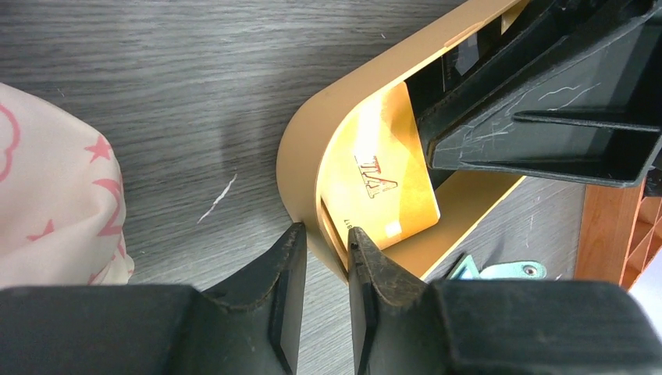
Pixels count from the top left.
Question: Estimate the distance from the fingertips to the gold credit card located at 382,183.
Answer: 37 mm.

